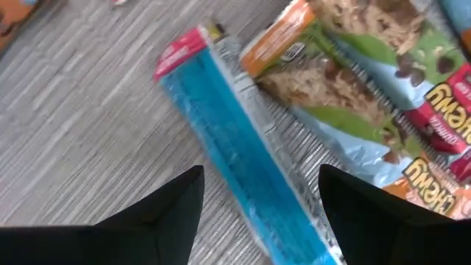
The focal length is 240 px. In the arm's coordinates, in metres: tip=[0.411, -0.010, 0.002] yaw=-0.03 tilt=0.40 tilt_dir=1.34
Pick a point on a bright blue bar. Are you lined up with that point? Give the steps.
Bright blue bar: at (235, 169)
Spot straight below the gripper: (263, 174)
Error right in the image ~ -0.013 m
Error up in the image ~ 0.004 m
Image right, in the arm's axes = (cos(yaw), sin(yaw)) = (cos(-0.03), sin(-0.03)) = (1.000, -0.030)
Image up, in the arm's axes = (-sin(yaw), cos(yaw)) = (0.030, 1.000)
Move = error right * image right + error up * image up = -0.013 * (1.000, -0.030) + 0.004 * (0.030, 1.000) = (-0.013, 0.004) m
Target = tip + move = (0.411, -0.010) + (-0.013, 0.004) = (0.398, -0.006) m
Distance to move = sqrt((-0.013)**2 + 0.004**2) = 0.014 m
Lined up (within 0.02 m)? 0.014 < 0.02, so yes
